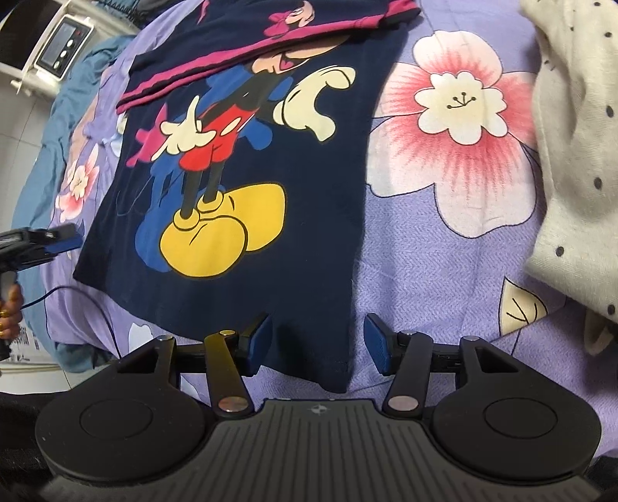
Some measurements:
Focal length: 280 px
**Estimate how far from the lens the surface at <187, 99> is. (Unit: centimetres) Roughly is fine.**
28 centimetres

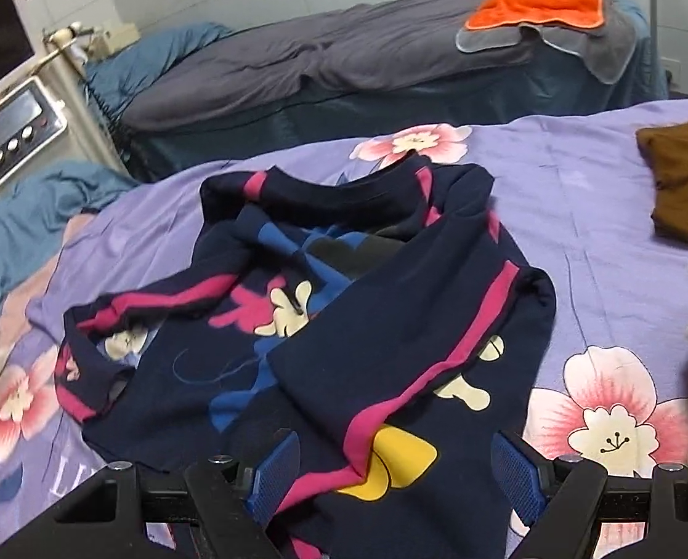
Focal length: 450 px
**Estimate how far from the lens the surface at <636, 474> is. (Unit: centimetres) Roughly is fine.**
22 centimetres

